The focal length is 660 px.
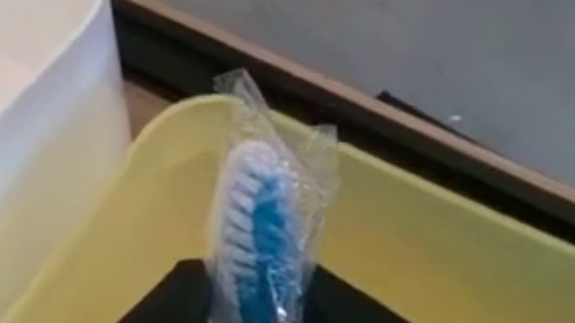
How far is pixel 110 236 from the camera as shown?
149 mm

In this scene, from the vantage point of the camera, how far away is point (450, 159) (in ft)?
0.665

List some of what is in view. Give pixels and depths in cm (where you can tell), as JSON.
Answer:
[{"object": "yellow bin", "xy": [521, 295], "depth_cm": 15.9}, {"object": "wrapped blue-bristled toothbrush", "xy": [252, 256]}]

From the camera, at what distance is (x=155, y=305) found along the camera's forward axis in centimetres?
8.4

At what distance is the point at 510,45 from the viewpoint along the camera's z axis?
1.309m

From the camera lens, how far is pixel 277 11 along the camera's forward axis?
1.352m

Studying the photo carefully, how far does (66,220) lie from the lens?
0.181 meters

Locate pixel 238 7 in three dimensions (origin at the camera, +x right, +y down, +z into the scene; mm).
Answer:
(-104, -316, 1359)

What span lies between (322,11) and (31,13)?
3.872ft

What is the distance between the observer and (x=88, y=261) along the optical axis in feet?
0.475

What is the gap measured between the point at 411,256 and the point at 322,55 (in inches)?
45.32

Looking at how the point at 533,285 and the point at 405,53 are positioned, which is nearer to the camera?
the point at 533,285

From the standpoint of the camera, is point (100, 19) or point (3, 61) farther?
point (3, 61)

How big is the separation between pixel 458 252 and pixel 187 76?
0.109 meters

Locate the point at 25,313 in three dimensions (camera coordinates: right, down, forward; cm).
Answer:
(-5.6, 3.2, 13.3)

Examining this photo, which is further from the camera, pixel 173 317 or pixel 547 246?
pixel 547 246

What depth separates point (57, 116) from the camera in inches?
6.03

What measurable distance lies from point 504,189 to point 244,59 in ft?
0.294
